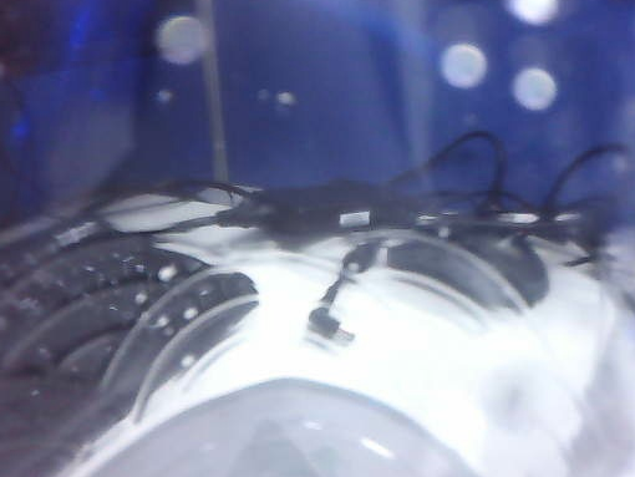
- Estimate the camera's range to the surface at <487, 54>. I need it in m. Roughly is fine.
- roughly 0.54 m
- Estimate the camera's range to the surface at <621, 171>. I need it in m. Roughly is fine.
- roughly 0.51 m
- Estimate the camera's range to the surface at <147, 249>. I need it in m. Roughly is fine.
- roughly 0.34 m
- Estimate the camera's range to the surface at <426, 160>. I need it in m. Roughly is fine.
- roughly 0.60 m
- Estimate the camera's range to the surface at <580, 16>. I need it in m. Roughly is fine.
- roughly 0.49 m
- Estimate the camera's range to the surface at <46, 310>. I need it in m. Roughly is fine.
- roughly 0.29 m
